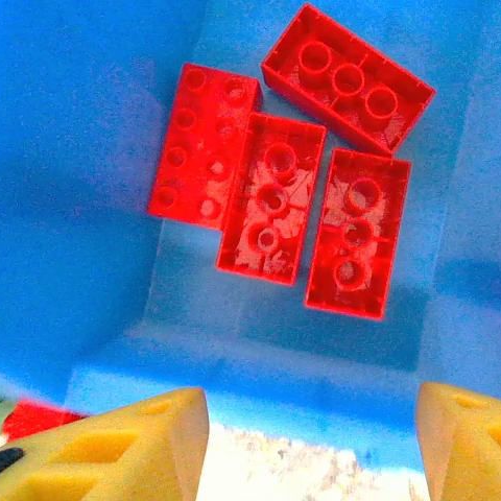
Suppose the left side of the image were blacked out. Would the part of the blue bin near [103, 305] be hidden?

yes

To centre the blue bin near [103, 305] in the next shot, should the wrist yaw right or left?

left

